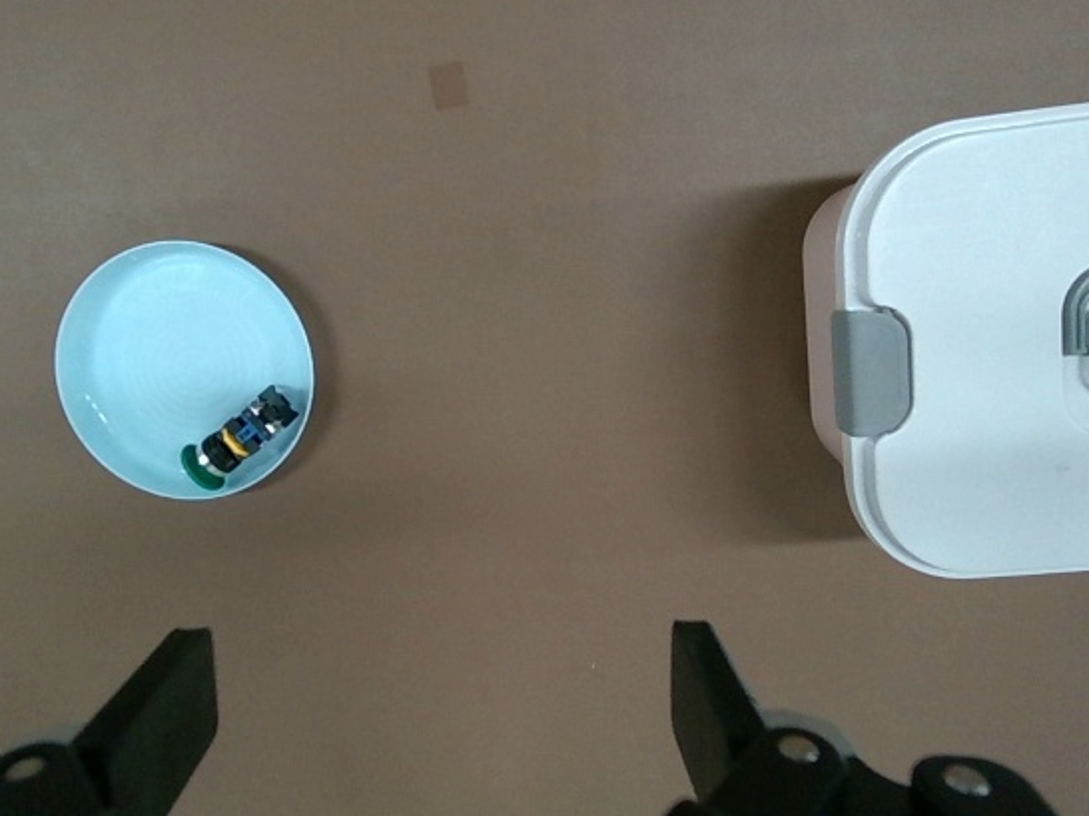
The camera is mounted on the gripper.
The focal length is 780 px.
the blue plate width across: 7.3 inches
depth reading for the green switch: 20.7 inches
the green switch at (242, 437) ↔ the blue plate at (114, 417) distance: 4.5 inches
the blue plate depth: 22.2 inches
